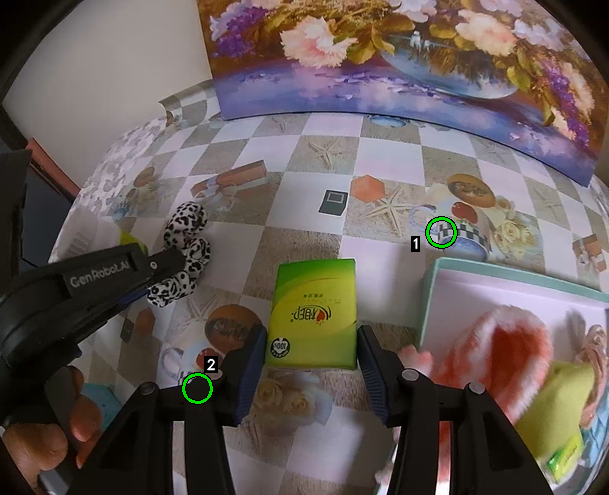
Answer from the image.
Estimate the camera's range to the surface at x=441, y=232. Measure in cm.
Roughly 16.7 cm.

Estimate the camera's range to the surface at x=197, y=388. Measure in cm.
6.8 cm, roughly.

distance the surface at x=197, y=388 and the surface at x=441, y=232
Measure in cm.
About 19.1 cm apart.

